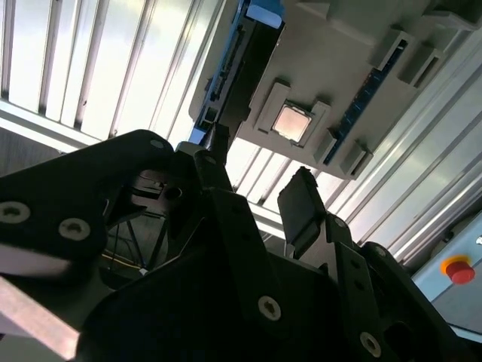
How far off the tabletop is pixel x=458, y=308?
1.3 inches.
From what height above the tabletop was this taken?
12.7 inches.
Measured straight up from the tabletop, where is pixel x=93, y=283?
11.0 inches.
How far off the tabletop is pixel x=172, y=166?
9.2 inches.
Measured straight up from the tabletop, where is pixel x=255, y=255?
10.5 inches.
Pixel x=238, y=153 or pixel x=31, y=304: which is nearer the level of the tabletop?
Pixel x=238, y=153.
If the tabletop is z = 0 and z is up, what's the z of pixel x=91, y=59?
0.0 inches.
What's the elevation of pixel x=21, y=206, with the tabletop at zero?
10.7 inches.
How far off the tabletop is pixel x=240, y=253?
10.5 inches.
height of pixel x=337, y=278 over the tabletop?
10.3 inches.
